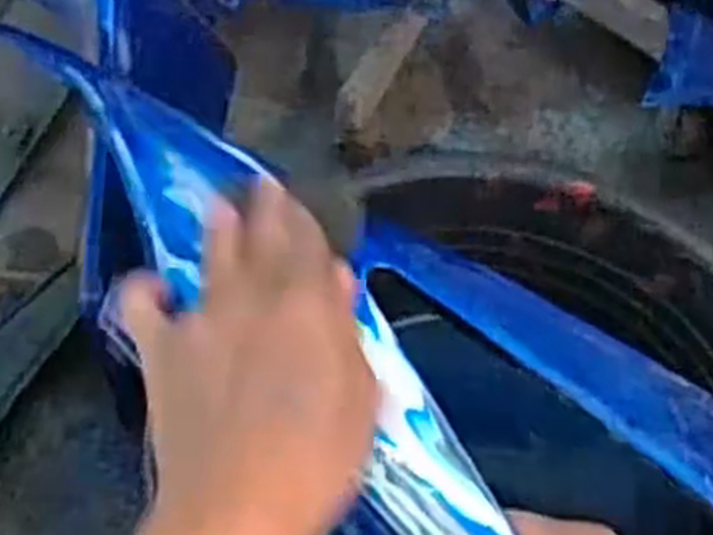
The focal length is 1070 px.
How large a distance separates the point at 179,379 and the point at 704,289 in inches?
12.20

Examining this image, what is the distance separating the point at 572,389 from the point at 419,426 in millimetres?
68

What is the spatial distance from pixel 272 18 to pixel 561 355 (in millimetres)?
530

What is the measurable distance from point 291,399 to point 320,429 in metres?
0.02

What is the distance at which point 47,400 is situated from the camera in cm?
80.4

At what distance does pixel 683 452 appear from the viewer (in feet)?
1.49

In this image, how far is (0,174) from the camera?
840 millimetres

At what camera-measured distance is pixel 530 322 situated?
1.700ft

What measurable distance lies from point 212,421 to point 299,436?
0.110 ft

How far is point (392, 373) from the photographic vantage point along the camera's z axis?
1.547 ft

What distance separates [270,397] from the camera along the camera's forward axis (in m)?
0.41

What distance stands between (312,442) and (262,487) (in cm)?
2.5

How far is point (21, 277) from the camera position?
838 millimetres

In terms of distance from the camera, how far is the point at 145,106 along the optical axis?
22.10 inches

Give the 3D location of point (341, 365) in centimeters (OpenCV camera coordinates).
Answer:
(-0.6, 3.7, 41.6)

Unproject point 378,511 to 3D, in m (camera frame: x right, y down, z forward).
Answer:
(0.009, 0.100, 0.447)

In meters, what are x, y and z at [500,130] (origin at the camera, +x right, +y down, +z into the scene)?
(0.127, -0.120, 0.935)

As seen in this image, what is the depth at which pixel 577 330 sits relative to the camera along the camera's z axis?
536 millimetres
